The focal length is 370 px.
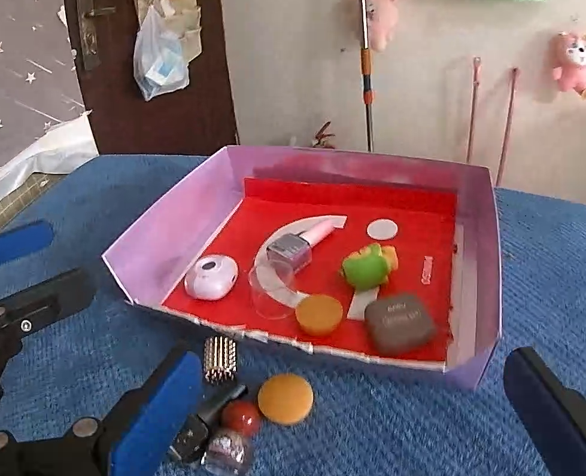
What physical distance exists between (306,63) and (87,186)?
42.90 inches

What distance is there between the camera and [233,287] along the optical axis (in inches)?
13.32

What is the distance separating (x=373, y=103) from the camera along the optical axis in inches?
54.16

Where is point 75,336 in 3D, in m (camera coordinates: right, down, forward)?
(-0.222, 0.095, 0.312)

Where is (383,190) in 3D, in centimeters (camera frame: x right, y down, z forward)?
(9.8, -5.2, 38.8)

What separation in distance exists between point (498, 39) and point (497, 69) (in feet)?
0.39

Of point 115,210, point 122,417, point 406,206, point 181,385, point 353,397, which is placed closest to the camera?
point 122,417

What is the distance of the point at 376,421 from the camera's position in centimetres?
21.8

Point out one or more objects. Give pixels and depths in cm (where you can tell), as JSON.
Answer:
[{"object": "box", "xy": [482, 309]}, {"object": "orange disc", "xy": [287, 398], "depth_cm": 22.7}]

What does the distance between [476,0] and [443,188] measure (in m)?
1.09

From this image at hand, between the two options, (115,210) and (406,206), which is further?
(115,210)

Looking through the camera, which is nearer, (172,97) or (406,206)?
(406,206)

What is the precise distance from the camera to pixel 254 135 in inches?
66.87

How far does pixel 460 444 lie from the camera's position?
19.2cm

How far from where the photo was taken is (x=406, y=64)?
122.4cm

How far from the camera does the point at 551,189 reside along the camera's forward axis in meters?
1.25

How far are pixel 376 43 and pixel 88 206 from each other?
41.98 inches

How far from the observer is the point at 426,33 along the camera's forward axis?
1.12 meters
